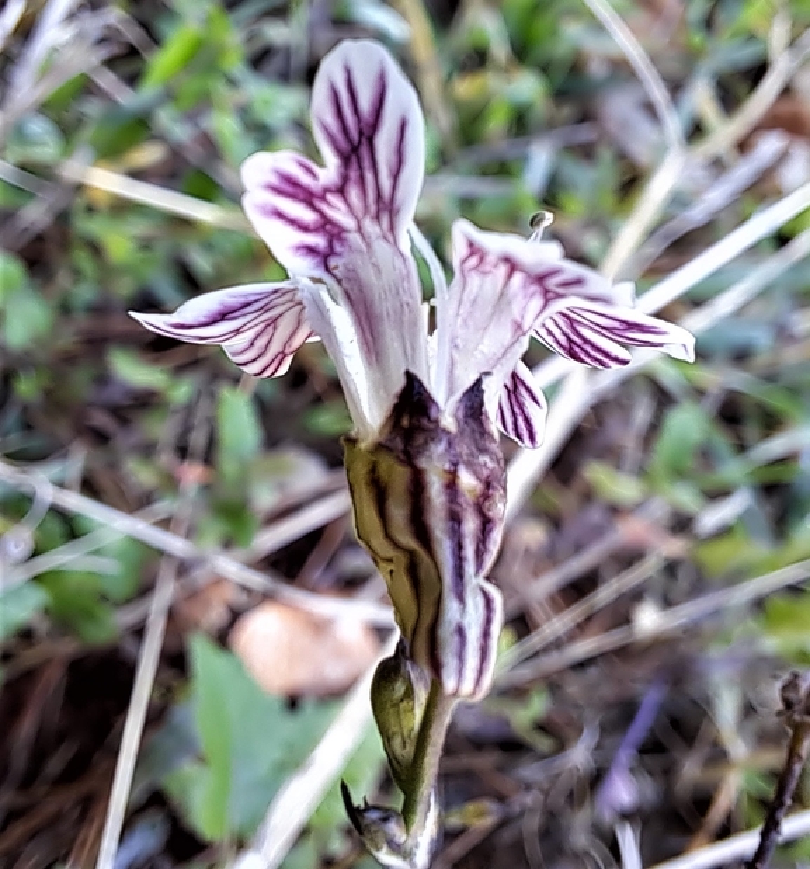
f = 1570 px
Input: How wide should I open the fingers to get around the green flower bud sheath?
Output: 0.5 centimetres
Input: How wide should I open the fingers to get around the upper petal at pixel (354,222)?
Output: 0.6 centimetres
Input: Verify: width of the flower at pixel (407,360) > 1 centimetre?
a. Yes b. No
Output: a
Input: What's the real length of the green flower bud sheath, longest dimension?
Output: 1.2 centimetres
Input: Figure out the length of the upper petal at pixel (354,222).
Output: 1.5 centimetres
